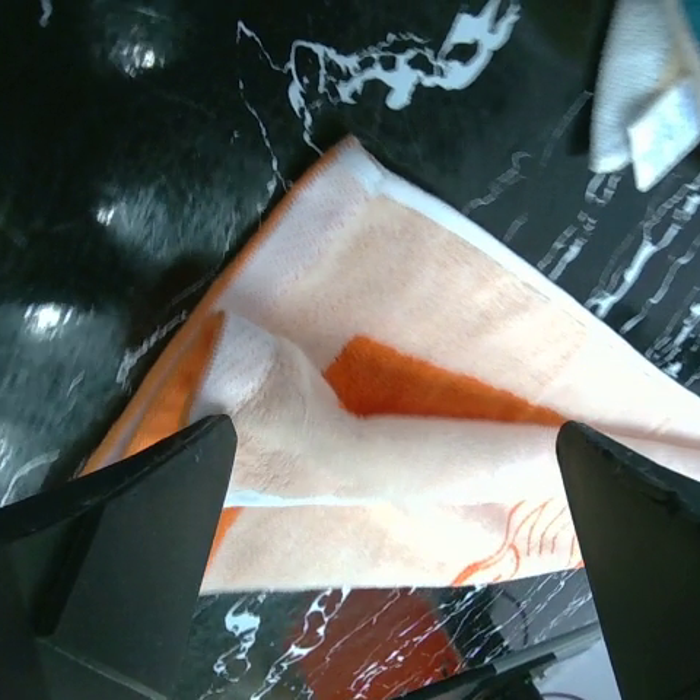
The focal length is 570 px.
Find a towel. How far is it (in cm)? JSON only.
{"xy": [397, 368], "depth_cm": 21.2}
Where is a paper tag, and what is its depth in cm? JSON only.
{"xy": [667, 131], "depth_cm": 19.1}
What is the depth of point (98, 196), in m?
0.127
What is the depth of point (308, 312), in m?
0.173
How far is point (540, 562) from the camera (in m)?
0.416
